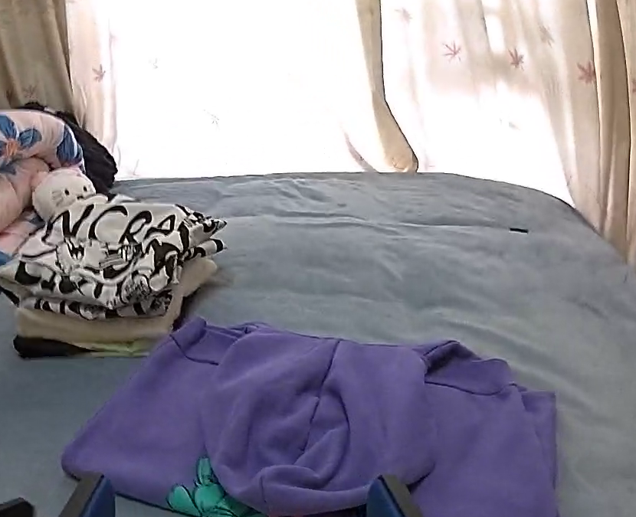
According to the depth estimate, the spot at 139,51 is 137.7 cm from the camera.
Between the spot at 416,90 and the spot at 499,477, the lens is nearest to the spot at 499,477.
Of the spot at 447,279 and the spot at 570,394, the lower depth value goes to the spot at 570,394.
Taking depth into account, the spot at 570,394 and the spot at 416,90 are 106.4 cm apart.
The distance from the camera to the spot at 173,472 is 40.7 cm.
